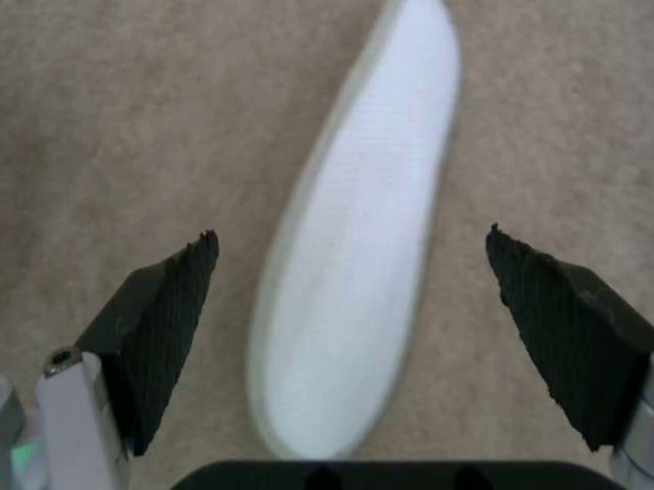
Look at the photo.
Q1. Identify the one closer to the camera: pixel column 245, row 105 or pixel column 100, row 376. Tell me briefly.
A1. Going with pixel column 100, row 376.

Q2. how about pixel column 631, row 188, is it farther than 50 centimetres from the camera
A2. no

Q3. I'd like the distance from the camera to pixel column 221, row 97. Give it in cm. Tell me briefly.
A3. Around 24.2 centimetres.

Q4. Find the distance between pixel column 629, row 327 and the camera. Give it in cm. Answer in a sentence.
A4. It's roughly 7.6 centimetres from the lens.

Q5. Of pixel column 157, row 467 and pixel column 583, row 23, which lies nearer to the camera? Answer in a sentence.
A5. Pixel column 157, row 467 is closest.

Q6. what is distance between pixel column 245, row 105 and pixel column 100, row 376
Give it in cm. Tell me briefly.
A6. Roughly 19.9 centimetres in a straight line.

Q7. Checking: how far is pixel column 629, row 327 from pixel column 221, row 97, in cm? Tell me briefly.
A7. ~24.3 centimetres

